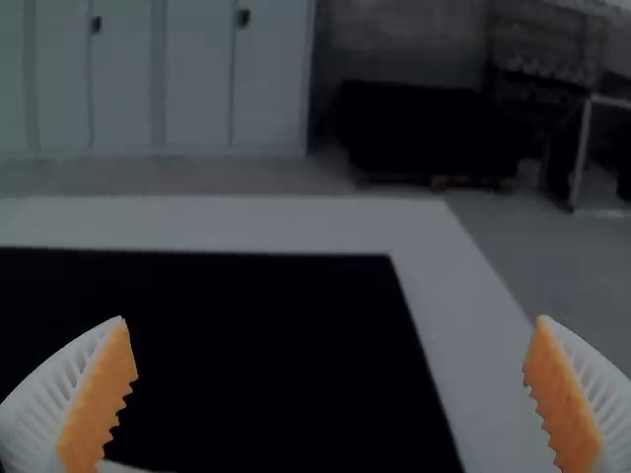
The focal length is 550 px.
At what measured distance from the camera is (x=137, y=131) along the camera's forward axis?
338.3 centimetres

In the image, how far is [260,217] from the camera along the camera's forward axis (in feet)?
3.33

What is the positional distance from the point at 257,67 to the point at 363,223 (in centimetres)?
250.0

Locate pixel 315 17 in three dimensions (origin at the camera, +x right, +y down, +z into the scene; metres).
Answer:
(-0.048, -1.416, 3.099)

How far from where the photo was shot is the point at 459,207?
3033 mm

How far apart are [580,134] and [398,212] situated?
2.40m

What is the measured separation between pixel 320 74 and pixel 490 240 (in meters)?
1.88

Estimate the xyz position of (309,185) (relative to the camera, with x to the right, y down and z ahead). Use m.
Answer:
(-0.078, -0.346, 3.100)

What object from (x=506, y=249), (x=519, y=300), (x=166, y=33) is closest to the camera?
(x=519, y=300)

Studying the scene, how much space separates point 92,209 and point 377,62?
315.3cm

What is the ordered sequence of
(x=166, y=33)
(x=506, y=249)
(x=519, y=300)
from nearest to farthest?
(x=519, y=300), (x=506, y=249), (x=166, y=33)

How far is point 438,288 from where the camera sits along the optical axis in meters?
0.82

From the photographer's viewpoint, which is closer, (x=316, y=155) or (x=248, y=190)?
(x=248, y=190)

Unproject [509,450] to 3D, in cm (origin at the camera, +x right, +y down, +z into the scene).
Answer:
(19.9, 21.8, 51.2)

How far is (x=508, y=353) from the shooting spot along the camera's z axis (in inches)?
26.51

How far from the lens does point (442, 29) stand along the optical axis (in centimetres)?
363.2

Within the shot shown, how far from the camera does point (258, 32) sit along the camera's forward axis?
10.193 ft

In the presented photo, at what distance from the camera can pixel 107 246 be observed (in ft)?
2.84

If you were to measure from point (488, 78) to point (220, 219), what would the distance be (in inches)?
130.77

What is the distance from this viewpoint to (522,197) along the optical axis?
10.701 ft

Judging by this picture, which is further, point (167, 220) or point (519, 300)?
point (519, 300)

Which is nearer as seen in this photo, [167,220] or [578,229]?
[167,220]

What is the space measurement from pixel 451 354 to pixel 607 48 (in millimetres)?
4076
